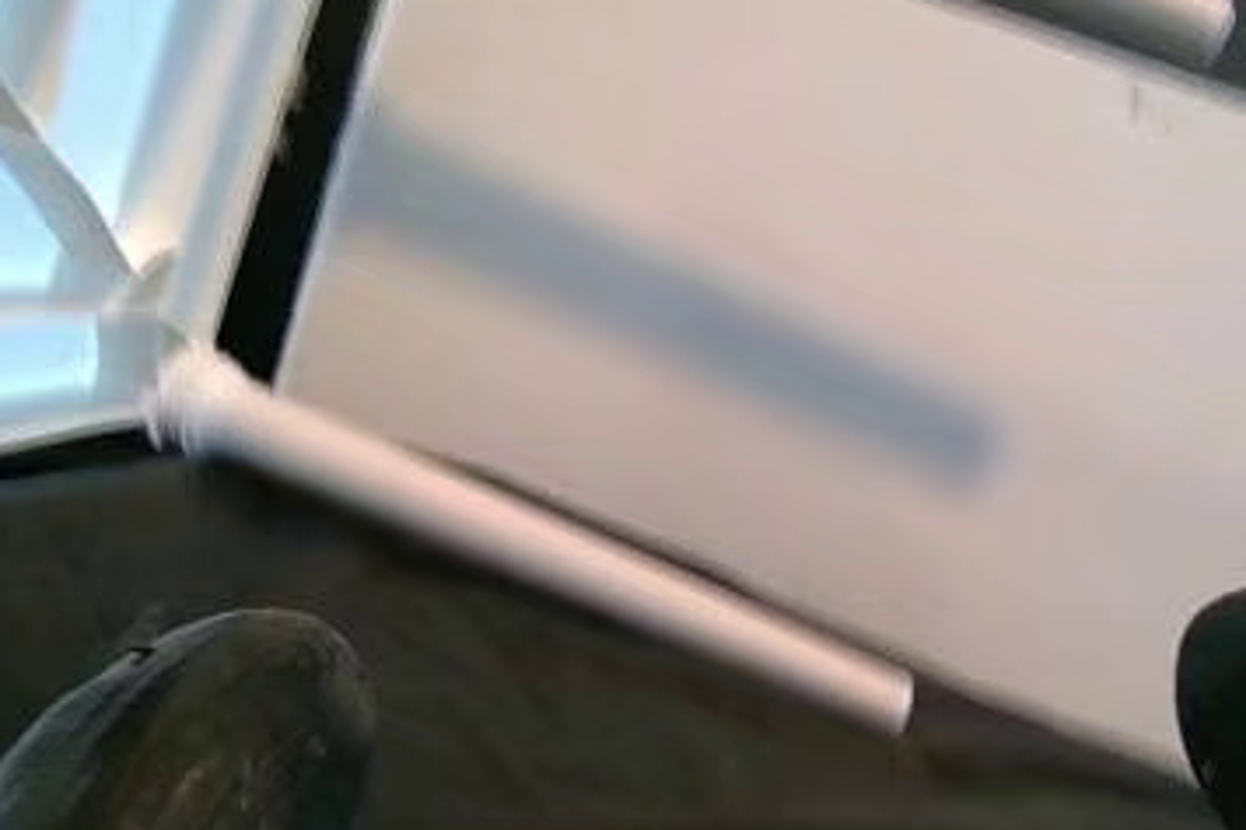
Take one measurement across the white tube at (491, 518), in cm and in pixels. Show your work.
Real size ≈ 37.4 cm
Endpoints: (159, 386), (910, 684)
Size in pixels = √((910 − 159)² + (684 − 386)²) = 808 px
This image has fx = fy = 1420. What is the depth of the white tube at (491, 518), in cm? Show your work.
Distance from the camera = focal length × real size ÷ size in pixels = 1420 × 37.4 ÷ 808 = 65.7 cm
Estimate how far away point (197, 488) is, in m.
0.612
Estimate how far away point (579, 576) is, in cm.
64.0
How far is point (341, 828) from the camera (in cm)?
9.6
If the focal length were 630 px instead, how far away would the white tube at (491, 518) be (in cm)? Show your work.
Distance from the camera = focal length × real size ÷ size in pixels = 630 × 37.4 ÷ 808 = 29.2 cm
